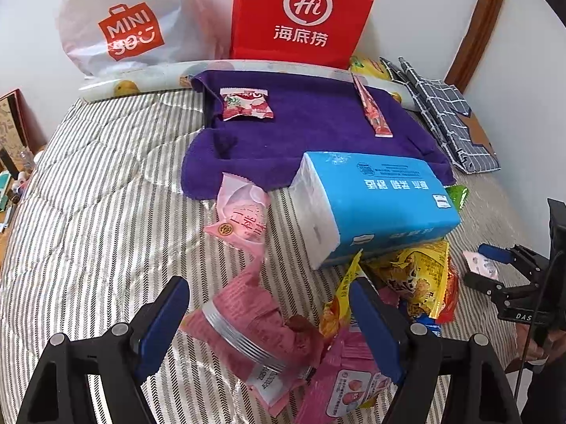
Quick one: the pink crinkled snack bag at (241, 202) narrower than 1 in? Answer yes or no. No.
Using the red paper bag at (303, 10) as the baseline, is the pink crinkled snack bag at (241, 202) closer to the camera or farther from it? Closer.
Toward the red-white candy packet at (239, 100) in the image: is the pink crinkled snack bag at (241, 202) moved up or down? Up.
